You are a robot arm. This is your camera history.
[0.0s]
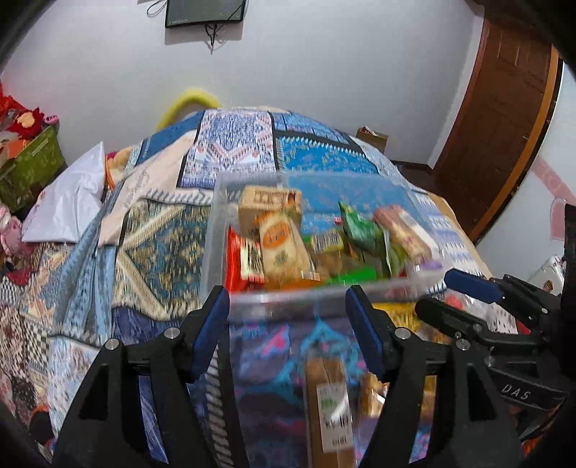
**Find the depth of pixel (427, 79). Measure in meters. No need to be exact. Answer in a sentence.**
It's roughly 1.15 metres from the lens.

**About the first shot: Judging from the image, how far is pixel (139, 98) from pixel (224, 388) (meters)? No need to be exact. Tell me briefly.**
Estimated: 1.37 metres.

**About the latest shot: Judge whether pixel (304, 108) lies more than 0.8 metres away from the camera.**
Yes.

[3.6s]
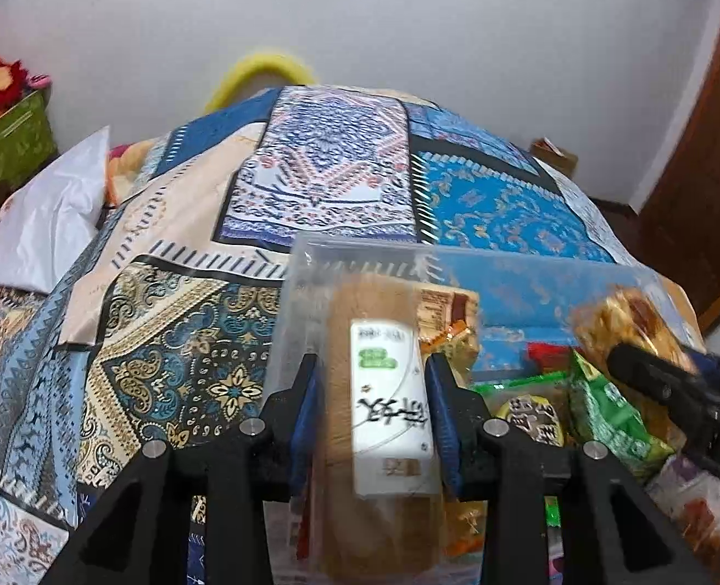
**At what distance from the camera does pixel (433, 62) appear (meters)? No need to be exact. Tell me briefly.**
0.98 metres.

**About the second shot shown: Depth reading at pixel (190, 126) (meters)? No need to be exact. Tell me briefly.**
Depth: 0.45 metres.

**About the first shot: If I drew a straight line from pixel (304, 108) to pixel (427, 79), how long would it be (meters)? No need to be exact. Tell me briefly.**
roughly 1.07 metres

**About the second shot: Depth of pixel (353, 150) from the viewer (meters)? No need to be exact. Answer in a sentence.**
The depth is 0.33 metres.

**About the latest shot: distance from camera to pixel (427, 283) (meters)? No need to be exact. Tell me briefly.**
Around 0.18 metres.

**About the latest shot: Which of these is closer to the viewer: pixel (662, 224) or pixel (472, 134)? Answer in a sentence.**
Pixel (472, 134) is in front.

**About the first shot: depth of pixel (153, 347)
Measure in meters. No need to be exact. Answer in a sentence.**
The depth is 0.06 metres.

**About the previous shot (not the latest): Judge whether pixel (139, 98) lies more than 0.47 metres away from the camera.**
Yes.

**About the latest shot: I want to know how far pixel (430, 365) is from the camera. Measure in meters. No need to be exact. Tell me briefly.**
0.11 metres or so.

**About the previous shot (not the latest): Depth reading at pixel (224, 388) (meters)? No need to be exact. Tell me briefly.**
0.16 metres or so.

